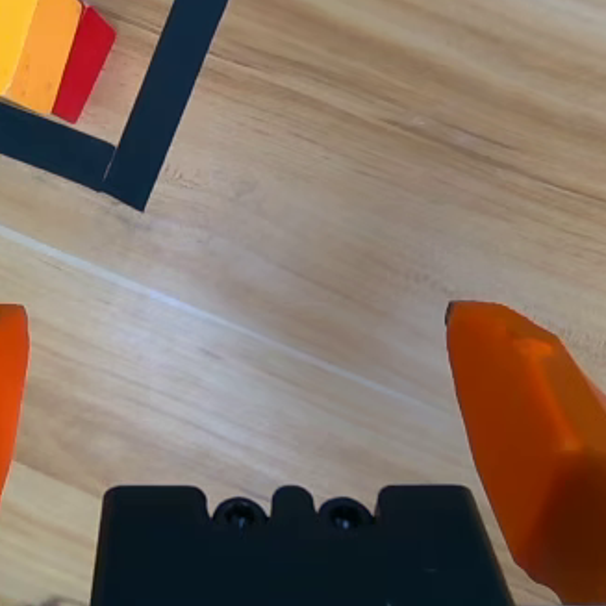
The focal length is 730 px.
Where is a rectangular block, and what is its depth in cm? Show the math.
Location: (95, 32)
Opposite edges: (69, 120), (101, 16)
Size in the image = sqrt((101 - 69)^2 + (120 - 16)^2) = 109 px
Real size ≈ 4.1 cm
Depth = focal length * real size / size in the image = 730 * 4.1 / 109 = 27.5 cm
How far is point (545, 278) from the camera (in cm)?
27.7
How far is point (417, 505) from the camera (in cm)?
8.0
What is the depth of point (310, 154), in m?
0.284
